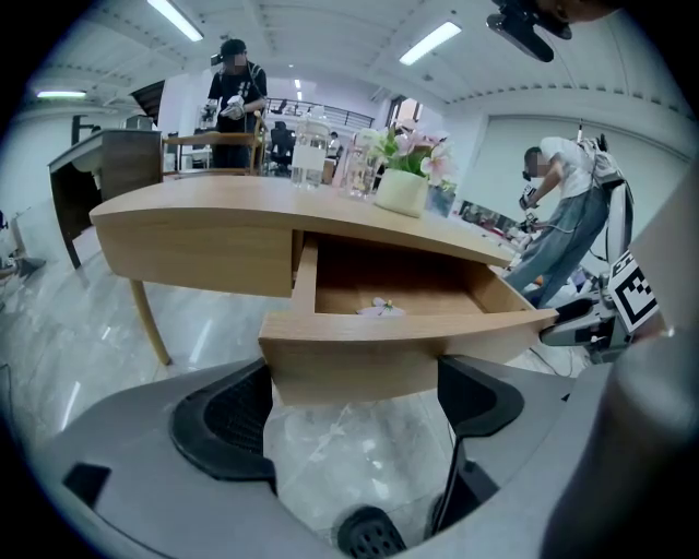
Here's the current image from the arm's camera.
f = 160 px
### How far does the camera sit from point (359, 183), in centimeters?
40.5 cm

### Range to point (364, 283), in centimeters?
25.5 cm

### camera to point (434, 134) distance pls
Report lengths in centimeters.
23.3 cm

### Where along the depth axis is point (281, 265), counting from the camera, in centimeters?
17.3 cm

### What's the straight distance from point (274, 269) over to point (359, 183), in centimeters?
35.0 cm

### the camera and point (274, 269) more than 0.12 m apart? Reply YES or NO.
YES

